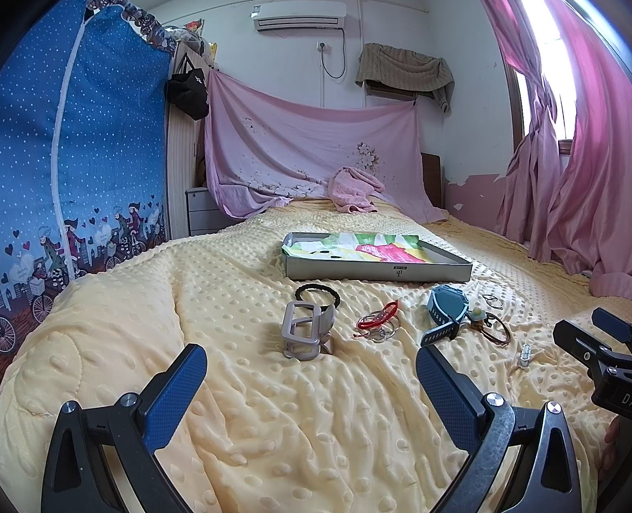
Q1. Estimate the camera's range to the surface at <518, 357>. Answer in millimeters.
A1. Around 202 mm.

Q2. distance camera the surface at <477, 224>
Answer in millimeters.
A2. Its depth is about 1427 mm.

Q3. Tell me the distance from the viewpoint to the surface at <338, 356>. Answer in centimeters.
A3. Somewhere near 22.1 cm.

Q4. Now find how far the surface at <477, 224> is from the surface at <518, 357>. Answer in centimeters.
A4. I'd say 153.2 cm.

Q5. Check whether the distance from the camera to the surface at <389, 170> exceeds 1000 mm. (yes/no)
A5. Yes.

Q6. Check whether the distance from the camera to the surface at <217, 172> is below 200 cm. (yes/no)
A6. Yes.

